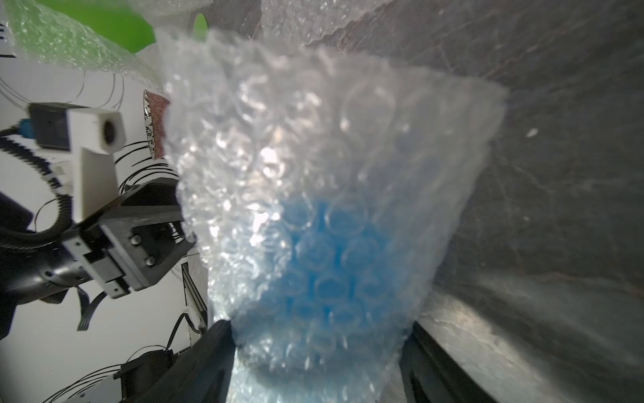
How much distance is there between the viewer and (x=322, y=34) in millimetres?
138

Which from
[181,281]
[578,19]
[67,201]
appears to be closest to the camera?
[578,19]

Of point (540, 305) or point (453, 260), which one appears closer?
point (540, 305)

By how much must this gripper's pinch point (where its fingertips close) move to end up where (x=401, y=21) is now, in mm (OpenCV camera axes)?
(38, -127, 7)

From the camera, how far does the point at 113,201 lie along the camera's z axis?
184 millimetres

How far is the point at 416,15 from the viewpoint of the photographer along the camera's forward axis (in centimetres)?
9.7

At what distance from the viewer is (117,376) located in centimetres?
34.3

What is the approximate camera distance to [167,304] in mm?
675

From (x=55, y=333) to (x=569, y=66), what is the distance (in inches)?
35.43

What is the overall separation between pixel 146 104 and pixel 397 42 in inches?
20.23

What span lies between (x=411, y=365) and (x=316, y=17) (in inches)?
6.87

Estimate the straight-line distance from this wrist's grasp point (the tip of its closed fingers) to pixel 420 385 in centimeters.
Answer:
4.1

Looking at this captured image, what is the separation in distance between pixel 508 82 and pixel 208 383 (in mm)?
142

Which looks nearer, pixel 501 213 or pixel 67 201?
pixel 501 213

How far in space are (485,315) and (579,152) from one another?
0.066m

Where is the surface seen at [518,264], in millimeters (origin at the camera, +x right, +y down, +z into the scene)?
(77, 22, 85)

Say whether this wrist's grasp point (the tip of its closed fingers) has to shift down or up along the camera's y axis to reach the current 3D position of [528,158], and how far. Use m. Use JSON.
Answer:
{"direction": "up", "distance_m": 0.064}

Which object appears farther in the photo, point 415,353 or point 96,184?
point 96,184

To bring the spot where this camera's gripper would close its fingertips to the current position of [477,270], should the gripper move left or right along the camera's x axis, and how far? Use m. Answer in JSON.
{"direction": "right", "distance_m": 0.068}

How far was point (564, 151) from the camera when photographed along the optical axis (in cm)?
7.2

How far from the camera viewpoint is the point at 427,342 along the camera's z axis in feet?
0.253

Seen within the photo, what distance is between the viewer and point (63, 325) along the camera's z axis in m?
0.537

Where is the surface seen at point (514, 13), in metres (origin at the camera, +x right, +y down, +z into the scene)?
(0.067, -0.059, 0.076)

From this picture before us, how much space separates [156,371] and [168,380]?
1.456ft

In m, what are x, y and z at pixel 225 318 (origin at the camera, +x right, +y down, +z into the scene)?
(-0.034, 0.041, 0.085)

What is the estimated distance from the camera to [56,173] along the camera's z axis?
159 millimetres

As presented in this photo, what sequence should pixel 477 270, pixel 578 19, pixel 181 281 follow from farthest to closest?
pixel 181 281 → pixel 477 270 → pixel 578 19
